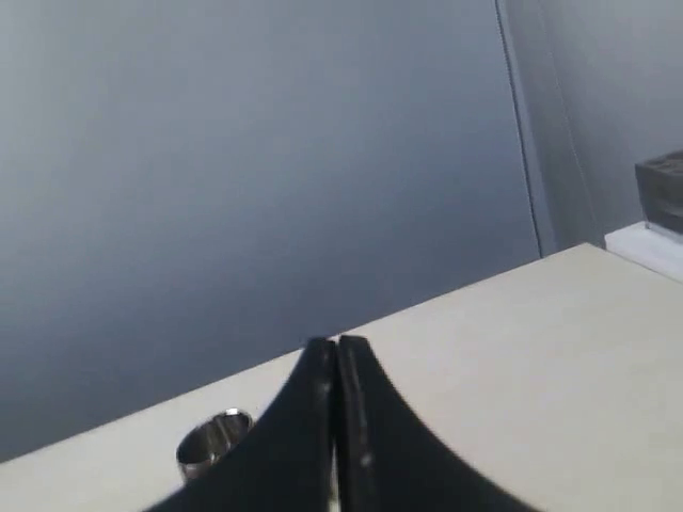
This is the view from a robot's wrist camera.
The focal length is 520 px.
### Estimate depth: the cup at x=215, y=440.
0.472 metres

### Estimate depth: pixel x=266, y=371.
0.685 metres

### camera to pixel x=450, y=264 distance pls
1.000 metres

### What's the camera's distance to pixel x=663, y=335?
0.487 metres

